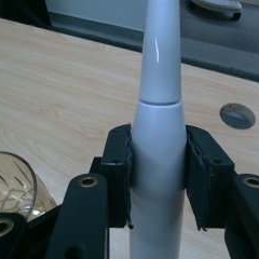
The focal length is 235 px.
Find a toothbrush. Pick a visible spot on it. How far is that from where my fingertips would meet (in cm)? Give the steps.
Where the fingertips would meet: pixel (155, 143), depth ≈ 11.2 cm
Toothbrush: pixel (157, 130), depth ≈ 8.5 cm
Forward = object depth − fingertip depth = 8.5 − 11.2 = -2.7 cm
Right of the fingertips ≈ -0.1 cm
Down from the fingertips ≈ -0.6 cm
Distance = √(forward² + right² + down²) = √((-2.7)² + (-0.1)² + (-0.6)²) = 2.8 cm
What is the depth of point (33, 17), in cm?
133.2
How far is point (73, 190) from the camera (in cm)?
6.6
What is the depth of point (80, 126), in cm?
32.2
